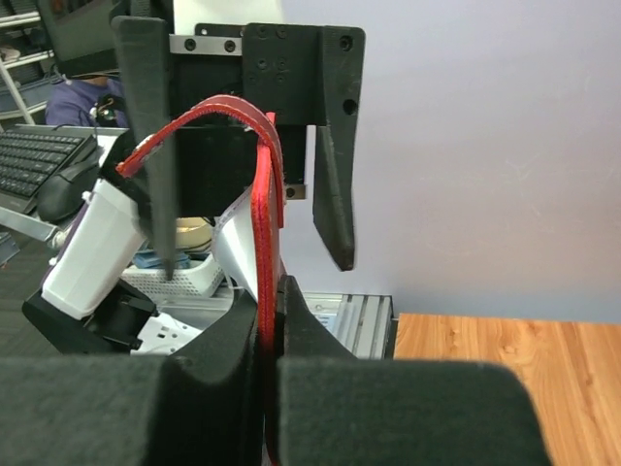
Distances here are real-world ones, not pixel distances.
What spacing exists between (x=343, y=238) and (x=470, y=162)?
0.49m

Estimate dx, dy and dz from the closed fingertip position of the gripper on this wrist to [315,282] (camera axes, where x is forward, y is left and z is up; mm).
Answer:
(650, -22, -77)

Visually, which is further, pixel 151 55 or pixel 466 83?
pixel 466 83

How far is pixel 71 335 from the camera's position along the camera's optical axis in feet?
1.34

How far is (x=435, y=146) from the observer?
605 millimetres

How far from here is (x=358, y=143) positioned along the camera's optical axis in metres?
0.63

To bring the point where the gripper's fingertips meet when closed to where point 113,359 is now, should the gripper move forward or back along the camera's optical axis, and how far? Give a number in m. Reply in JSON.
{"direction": "back", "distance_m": 0.116}

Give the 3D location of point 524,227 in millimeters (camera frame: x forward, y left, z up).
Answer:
(634, -319, 8)

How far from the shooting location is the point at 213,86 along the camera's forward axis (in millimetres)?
215

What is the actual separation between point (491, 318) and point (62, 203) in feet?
2.13

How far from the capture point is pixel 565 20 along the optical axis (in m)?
0.49

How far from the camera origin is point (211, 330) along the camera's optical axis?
0.09 metres

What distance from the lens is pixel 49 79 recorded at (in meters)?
3.62

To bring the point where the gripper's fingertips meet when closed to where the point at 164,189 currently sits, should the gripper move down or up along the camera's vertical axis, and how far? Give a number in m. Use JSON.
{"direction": "up", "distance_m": 0.036}

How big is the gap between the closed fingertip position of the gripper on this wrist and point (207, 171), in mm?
99

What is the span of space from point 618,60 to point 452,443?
62.2 centimetres

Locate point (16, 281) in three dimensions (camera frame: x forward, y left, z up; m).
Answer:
(2.708, 1.977, -0.324)

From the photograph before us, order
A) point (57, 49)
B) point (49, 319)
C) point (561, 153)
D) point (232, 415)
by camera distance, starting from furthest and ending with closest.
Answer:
point (57, 49) → point (561, 153) → point (49, 319) → point (232, 415)

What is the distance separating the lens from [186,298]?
2.793ft

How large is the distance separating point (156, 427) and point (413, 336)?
68.8cm

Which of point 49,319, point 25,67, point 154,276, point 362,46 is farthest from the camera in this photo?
point 25,67

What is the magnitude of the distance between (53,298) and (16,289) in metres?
2.78

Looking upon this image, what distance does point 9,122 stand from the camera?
352.2 cm

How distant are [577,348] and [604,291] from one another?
0.351 ft

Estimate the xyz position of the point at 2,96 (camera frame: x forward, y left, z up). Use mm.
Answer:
(3408, 2627, 1162)

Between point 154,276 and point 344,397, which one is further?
point 154,276

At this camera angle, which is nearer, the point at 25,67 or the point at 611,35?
the point at 611,35
